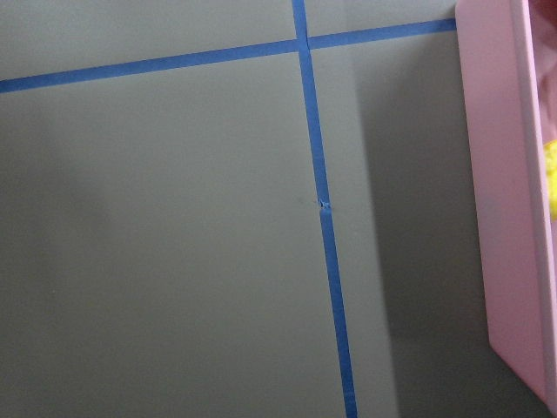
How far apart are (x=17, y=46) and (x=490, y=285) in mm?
437

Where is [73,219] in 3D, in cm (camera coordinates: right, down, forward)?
(-17.5, 0.6, 34.4)

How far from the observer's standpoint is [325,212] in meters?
0.34

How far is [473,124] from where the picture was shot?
32.6cm

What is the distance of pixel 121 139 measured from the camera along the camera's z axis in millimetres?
339

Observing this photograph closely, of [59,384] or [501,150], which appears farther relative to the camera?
[59,384]

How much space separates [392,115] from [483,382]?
0.25 metres

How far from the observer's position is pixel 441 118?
33.9cm

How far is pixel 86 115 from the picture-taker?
337 millimetres

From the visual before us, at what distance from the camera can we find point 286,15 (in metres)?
0.33

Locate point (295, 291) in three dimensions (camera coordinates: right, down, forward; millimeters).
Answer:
(14, 69, 350)

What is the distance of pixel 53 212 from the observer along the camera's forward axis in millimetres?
343

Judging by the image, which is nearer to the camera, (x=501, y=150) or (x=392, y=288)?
(x=501, y=150)

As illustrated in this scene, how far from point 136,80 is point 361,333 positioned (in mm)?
287

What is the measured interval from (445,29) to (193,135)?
0.742ft

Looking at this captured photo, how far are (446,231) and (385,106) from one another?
11.8 cm

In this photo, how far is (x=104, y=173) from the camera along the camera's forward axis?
341 mm

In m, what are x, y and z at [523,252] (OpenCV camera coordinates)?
(0.165, 0.028, 0.272)

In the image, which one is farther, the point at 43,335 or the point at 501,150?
the point at 43,335

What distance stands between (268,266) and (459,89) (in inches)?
8.62

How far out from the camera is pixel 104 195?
34.3 cm
